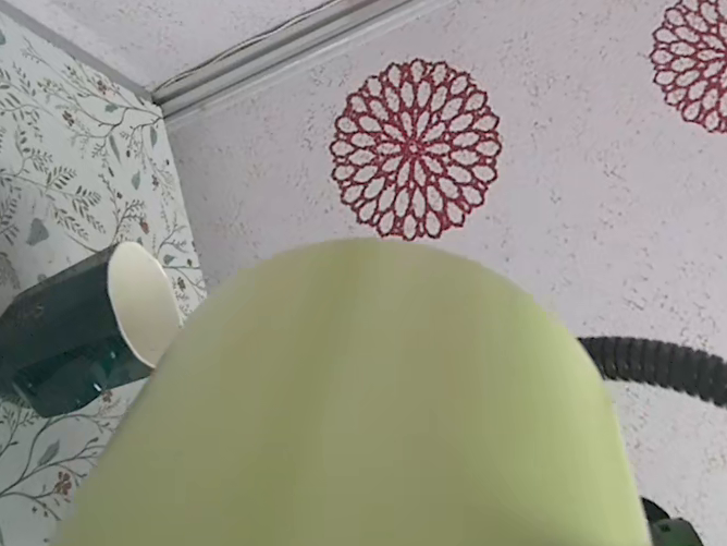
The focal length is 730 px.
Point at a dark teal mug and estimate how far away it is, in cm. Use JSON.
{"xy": [76, 340], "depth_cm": 44.8}
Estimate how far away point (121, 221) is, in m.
0.720
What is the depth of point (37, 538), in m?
0.480
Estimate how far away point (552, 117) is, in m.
0.834
